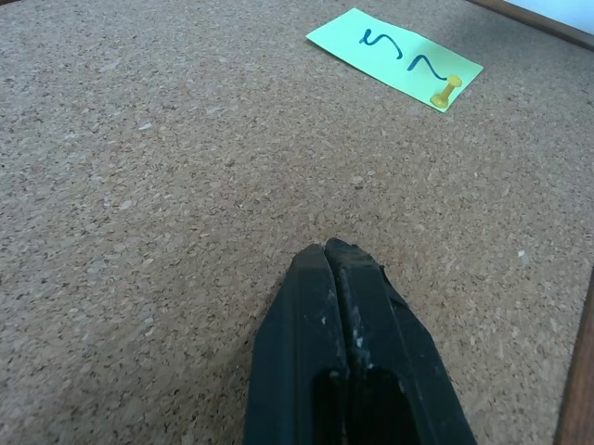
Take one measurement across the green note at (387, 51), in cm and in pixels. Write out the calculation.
Physical size ≈ 7.7 cm
Edges: (328, 22), (462, 89)
Size in pixels = √((462 - 328)² + (89 - 22)²) = 150 px
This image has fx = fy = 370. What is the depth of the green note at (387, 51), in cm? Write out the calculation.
Depth = focal length × physical size / size in pixels = 370 × 7.7 / 150 = 19.0 cm
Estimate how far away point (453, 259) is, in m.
0.112
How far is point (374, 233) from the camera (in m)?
0.114
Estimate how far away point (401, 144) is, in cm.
14.2
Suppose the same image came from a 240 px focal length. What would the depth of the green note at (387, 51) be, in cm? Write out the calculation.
Depth = focal length × physical size / size in pixels = 240 × 7.7 / 150 = 12.3 cm
